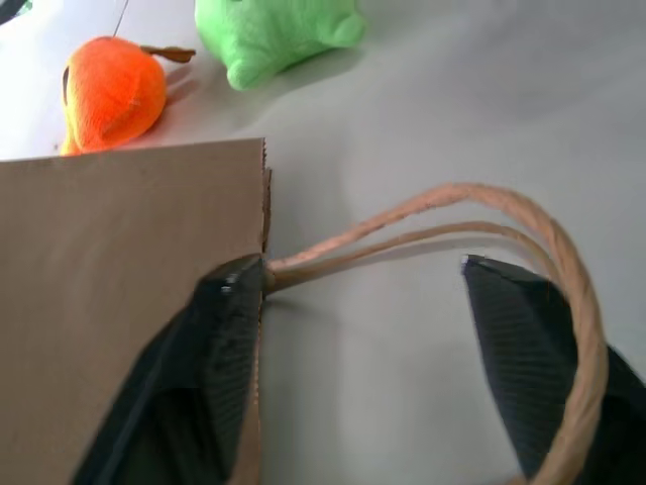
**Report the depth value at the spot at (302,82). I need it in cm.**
19.6 cm from the camera.

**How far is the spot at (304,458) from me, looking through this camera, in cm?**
It's roughly 10.2 cm from the lens.

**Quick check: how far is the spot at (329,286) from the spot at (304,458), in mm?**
I'd say 49 mm.

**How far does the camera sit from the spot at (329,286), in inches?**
4.9 in from the camera.

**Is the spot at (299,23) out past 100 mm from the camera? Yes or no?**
Yes.

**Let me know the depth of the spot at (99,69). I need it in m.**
0.209 m from the camera.

